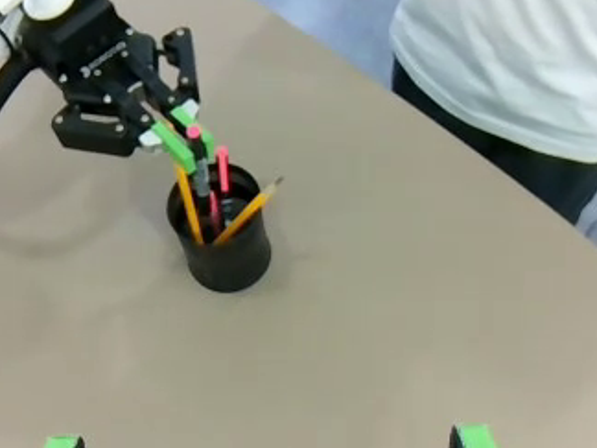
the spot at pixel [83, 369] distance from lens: 600 millimetres
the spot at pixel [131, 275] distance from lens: 646 millimetres
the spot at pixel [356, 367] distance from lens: 588 millimetres
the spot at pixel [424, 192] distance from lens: 674 millimetres
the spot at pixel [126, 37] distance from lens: 489 millimetres
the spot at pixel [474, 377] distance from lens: 578 millimetres
